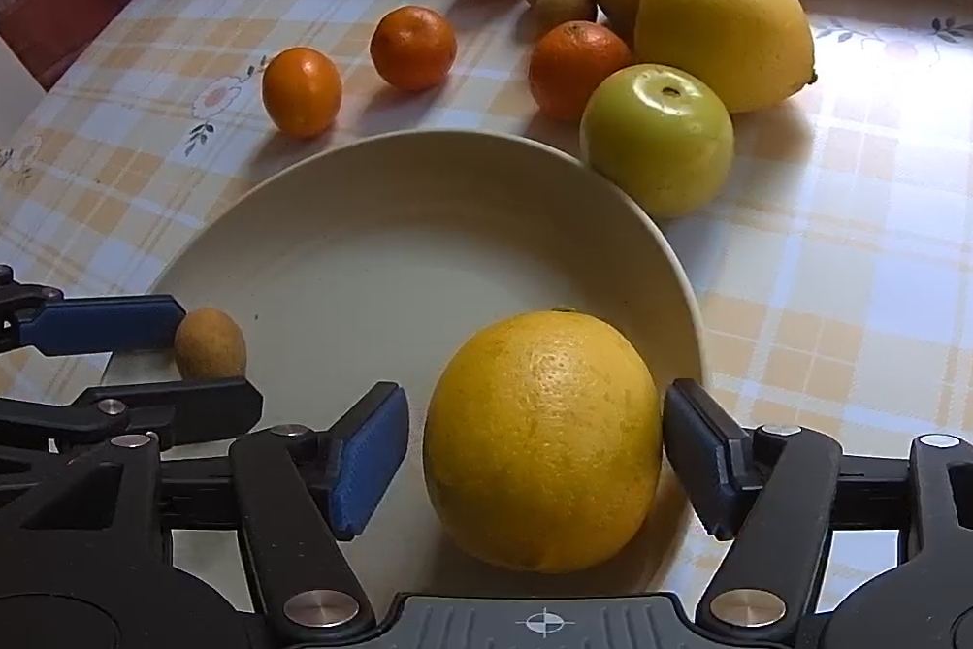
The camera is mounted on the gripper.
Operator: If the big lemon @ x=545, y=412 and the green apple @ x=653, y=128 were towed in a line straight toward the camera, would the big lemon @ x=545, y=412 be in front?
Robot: yes
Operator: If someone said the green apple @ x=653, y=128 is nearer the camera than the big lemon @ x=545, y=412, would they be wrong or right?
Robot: wrong
